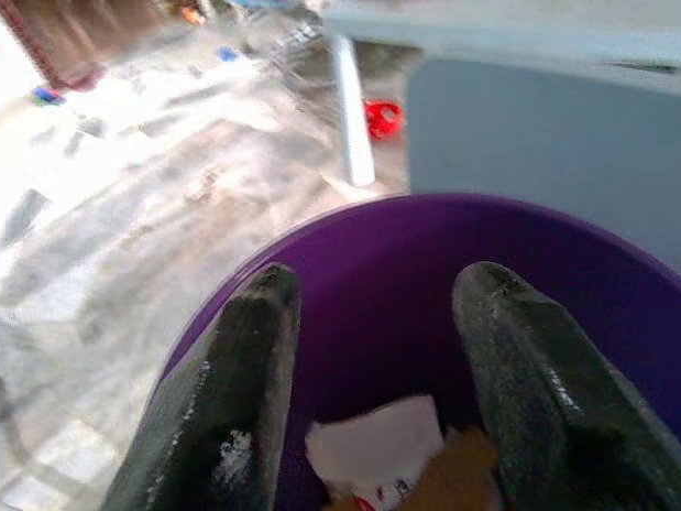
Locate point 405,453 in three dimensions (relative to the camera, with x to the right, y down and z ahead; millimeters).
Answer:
(56, 170, 382)

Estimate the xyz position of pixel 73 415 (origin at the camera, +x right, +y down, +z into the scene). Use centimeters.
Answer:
(-55.3, 33.1, 91.8)

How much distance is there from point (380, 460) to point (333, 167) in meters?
0.997

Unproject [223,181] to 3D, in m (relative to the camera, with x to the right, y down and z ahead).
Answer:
(-0.353, -0.225, 1.342)

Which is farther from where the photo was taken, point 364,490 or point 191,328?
point 364,490

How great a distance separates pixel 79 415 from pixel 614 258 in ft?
3.343

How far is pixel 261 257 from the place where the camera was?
264 millimetres

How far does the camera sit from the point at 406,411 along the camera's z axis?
0.383 meters

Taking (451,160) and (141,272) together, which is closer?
(451,160)

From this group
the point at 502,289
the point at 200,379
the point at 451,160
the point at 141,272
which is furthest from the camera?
the point at 141,272

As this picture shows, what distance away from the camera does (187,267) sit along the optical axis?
113.2 centimetres

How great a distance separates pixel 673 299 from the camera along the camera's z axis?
21.7 centimetres

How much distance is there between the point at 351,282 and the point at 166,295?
89.4 centimetres

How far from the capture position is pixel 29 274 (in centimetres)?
122.3

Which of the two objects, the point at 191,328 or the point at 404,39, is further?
the point at 404,39

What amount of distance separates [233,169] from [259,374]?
1.375m

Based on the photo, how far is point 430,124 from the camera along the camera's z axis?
1.159 ft

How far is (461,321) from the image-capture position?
0.099m

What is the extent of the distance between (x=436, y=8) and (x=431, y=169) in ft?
2.004

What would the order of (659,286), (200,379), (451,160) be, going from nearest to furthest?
(200,379) → (659,286) → (451,160)

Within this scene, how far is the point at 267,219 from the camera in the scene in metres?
1.191

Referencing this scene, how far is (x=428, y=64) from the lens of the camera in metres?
0.325

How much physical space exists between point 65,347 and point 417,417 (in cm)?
96.6
